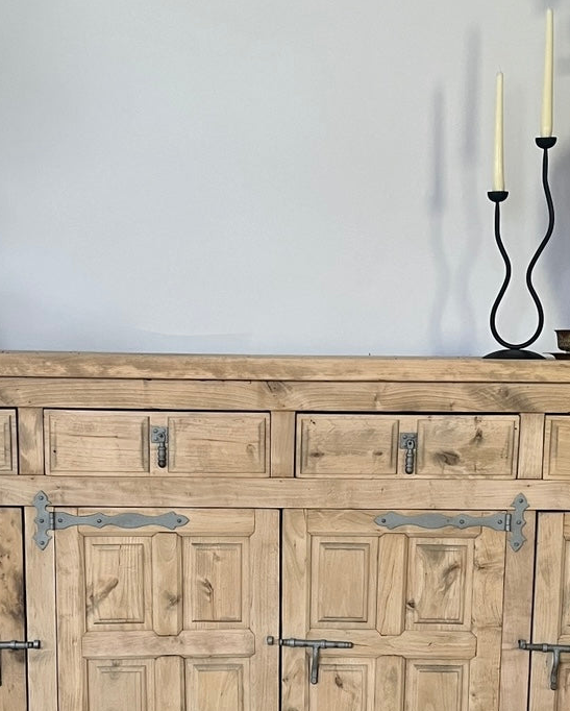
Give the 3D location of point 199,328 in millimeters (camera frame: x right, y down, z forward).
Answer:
(-191, -54, 2308)

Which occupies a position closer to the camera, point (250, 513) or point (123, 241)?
point (250, 513)

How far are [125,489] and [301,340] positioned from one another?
2.19 feet

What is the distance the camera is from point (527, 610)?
71.3 inches

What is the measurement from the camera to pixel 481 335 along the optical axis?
233 centimetres

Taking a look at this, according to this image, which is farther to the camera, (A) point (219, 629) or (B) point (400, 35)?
(B) point (400, 35)

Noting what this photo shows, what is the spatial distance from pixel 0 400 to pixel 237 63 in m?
0.97

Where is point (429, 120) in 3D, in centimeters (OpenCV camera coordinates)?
(32, -50, 233)

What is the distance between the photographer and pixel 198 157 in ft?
7.61

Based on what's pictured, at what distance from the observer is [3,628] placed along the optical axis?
179cm

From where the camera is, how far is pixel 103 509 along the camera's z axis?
5.91ft

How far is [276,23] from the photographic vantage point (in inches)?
91.8

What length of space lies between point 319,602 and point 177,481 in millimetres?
338

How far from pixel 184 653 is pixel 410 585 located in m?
0.43

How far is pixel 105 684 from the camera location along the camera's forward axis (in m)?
1.79

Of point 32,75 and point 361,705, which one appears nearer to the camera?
point 361,705

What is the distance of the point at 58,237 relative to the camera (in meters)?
2.31

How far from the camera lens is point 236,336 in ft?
7.60

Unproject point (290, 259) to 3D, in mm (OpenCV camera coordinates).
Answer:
(11, -207, 2320)

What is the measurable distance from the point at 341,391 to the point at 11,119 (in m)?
1.02

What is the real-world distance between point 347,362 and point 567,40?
1.03m
